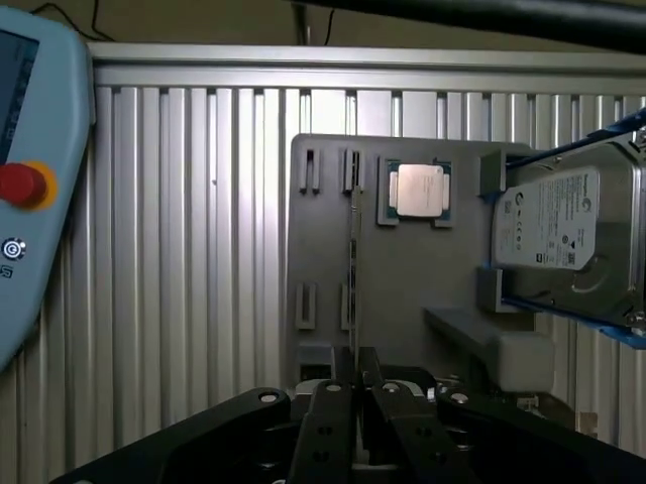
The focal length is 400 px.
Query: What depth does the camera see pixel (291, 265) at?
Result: I'd say 33.3 cm.
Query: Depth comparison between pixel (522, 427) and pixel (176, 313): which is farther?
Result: My answer is pixel (176, 313).
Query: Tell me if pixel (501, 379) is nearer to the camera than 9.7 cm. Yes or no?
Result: No.
